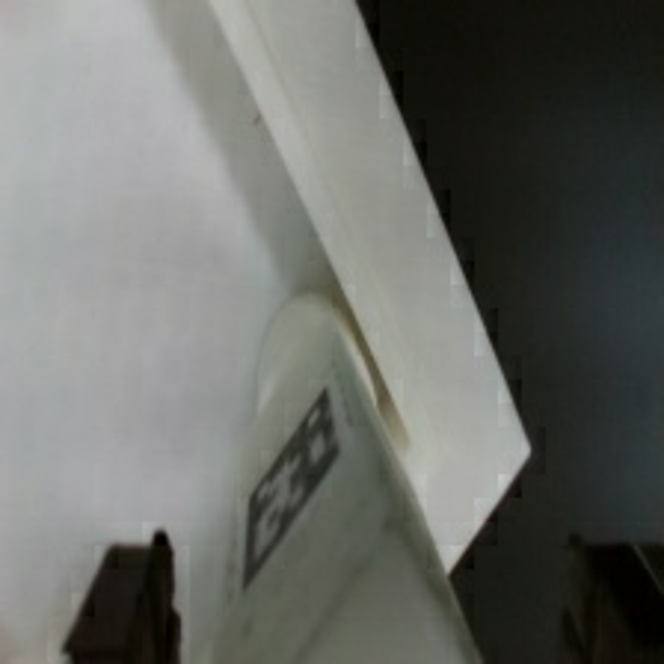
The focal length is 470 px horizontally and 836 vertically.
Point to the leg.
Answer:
[297,490]

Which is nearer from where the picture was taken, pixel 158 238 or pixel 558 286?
pixel 158 238

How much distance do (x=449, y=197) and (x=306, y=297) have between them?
0.161 feet

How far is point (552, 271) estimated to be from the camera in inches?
6.26

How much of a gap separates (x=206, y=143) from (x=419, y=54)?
0.213 ft

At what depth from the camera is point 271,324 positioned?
0.474ft

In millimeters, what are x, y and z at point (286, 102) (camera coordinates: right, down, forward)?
(-12, -30, 111)

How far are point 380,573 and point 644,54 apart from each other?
0.484ft

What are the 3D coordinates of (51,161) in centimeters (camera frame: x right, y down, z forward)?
(-7.9, -2.6, 13.0)

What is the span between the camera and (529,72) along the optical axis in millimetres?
147

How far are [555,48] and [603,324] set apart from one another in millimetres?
57

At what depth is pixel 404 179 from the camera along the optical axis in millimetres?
117

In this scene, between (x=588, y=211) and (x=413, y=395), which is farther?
(x=588, y=211)

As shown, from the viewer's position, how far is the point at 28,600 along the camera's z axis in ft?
0.488

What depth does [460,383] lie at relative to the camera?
129 mm

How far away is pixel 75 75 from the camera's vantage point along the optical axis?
127 millimetres

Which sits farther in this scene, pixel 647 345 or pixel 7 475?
pixel 647 345

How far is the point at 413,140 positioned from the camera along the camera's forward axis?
145 millimetres
